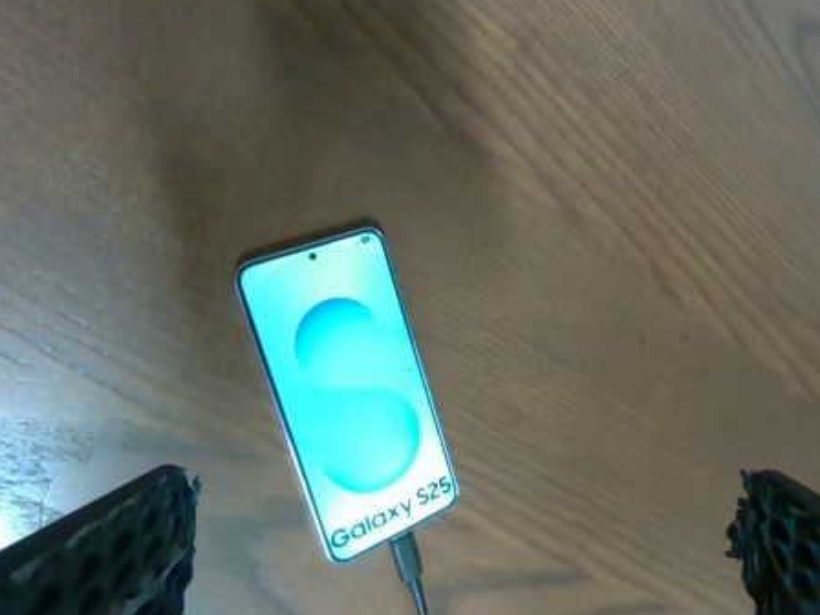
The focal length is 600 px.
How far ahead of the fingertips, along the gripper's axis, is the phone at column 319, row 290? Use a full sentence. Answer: Counting only the direction the gripper points, the phone at column 319, row 290 is ahead of the jaw tips by 17.1 centimeters.
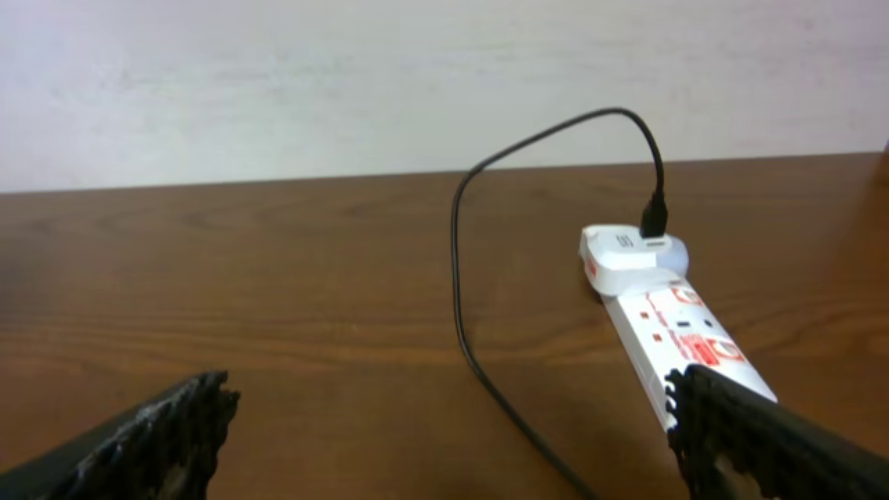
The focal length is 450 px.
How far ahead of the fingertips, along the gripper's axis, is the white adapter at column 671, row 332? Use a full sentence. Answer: Counting only the direction the gripper points, the white adapter at column 671, row 332 is ahead of the jaw tips by 18.0 centimeters.
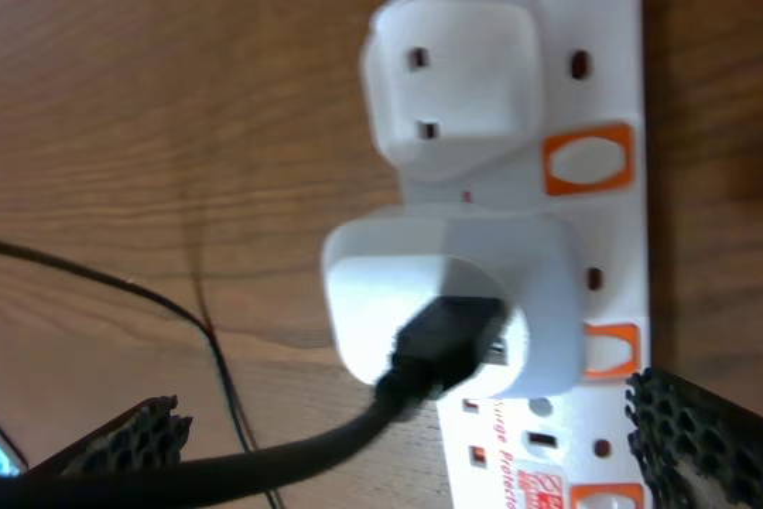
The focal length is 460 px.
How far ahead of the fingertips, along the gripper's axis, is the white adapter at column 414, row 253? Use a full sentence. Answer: Counting only the direction the gripper points, the white adapter at column 414, row 253 is ahead of the jaw tips by 2.5 centimeters.
